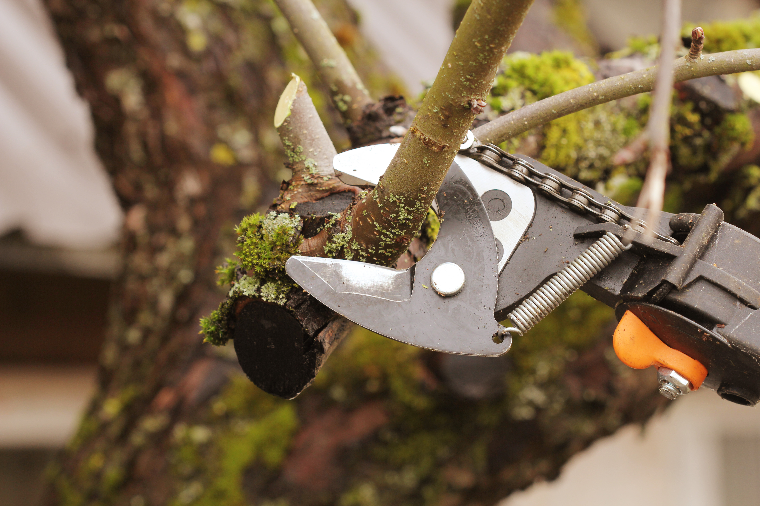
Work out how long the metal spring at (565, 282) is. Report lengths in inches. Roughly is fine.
~2 in

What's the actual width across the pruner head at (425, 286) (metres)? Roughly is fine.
~0.07 m

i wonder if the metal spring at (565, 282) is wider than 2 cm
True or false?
false

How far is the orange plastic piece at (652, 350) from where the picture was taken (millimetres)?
~237 mm

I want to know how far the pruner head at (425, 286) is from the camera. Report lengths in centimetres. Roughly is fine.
~23 cm

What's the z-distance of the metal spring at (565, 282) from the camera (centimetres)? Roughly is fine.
~23 cm

